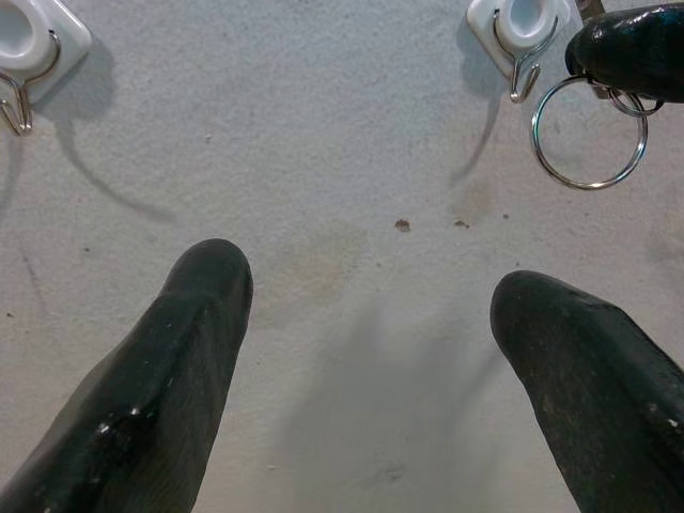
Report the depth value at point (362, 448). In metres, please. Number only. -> 0.289
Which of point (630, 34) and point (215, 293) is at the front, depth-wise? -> point (215, 293)
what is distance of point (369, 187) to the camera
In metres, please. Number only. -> 0.224
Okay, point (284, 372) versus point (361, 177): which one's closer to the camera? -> point (361, 177)
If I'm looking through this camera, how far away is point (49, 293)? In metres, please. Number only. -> 0.211
